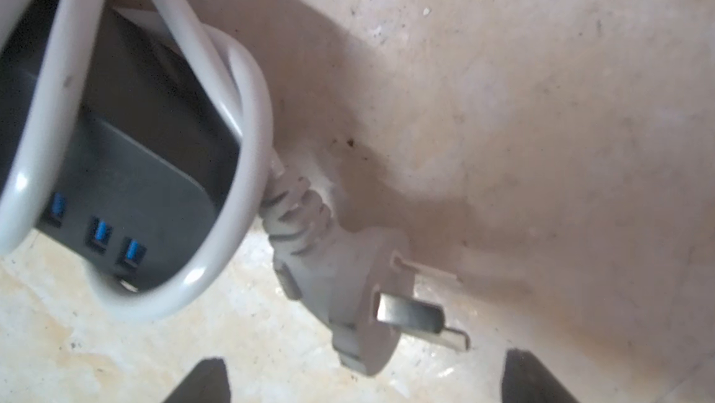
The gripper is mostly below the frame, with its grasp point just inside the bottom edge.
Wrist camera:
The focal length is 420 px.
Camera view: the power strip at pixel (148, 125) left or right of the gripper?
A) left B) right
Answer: A)
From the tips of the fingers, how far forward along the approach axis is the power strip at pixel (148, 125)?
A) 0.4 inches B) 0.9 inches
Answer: B)
